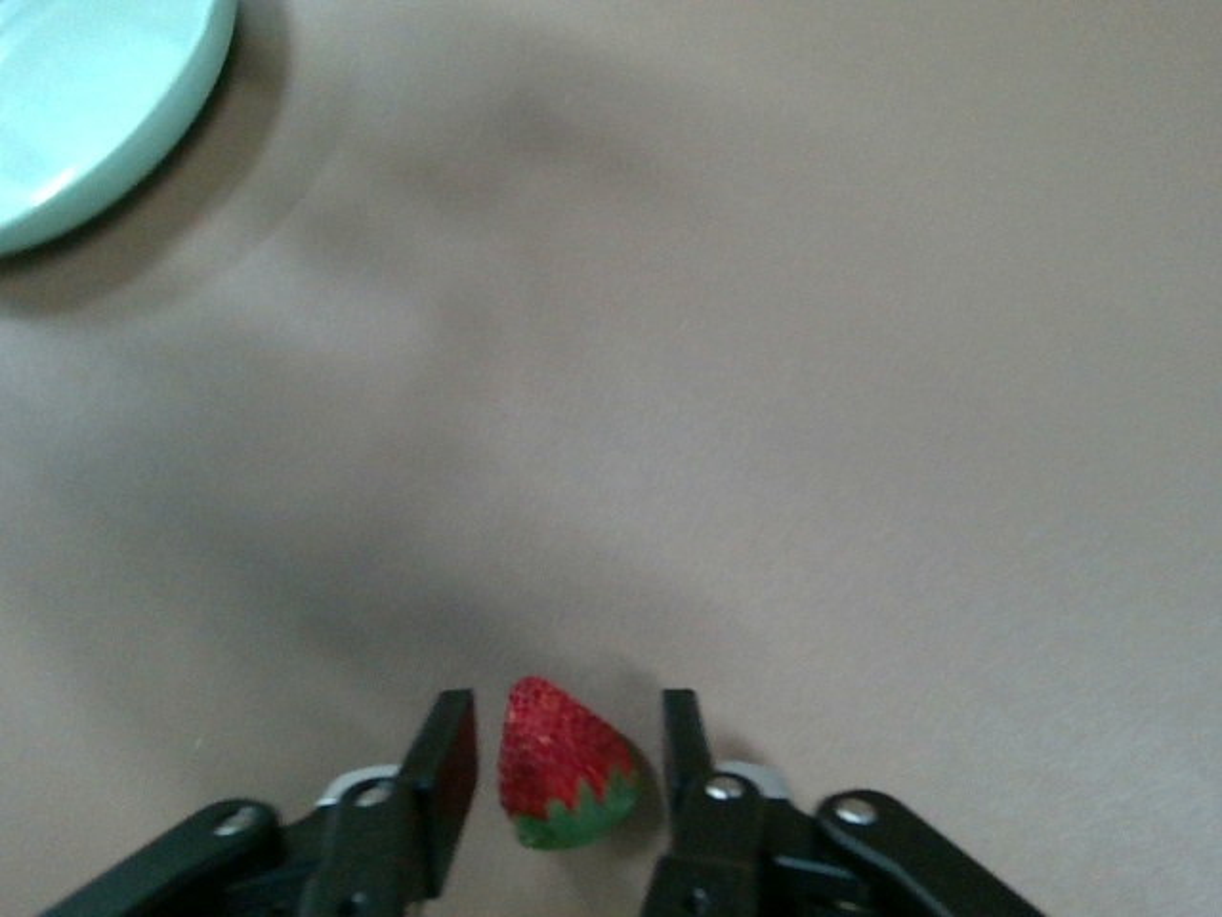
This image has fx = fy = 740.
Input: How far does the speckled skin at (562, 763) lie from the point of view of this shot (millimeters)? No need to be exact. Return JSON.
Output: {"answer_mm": 154}
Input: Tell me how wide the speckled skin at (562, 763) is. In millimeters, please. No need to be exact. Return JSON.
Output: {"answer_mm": 32}
